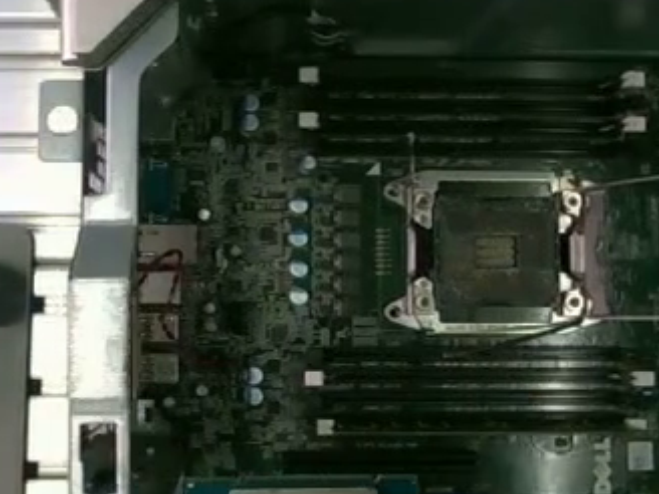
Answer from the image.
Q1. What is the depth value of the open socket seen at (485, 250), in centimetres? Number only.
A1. 37.7

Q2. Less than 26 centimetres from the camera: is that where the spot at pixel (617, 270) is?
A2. no

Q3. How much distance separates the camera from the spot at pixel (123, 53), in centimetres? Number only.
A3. 23.2

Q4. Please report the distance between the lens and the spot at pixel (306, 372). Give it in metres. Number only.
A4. 0.347

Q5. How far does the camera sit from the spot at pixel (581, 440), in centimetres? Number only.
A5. 37.8

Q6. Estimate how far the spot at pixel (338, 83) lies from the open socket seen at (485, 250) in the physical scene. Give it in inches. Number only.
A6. 4.1

